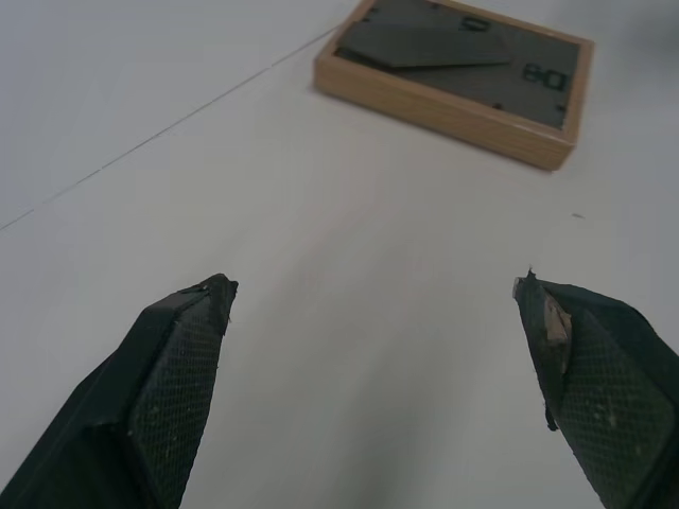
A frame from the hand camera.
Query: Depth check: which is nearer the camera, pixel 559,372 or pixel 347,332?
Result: Pixel 559,372
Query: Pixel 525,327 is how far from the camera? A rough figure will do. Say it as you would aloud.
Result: Ten centimetres
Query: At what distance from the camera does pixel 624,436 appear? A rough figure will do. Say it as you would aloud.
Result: Six centimetres
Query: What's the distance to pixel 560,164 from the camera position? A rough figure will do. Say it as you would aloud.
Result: Twenty-three centimetres
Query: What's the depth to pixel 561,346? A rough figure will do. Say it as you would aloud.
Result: Eight centimetres
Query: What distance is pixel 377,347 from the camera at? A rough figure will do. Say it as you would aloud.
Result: Seventeen centimetres
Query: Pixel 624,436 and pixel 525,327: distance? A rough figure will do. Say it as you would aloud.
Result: Three centimetres
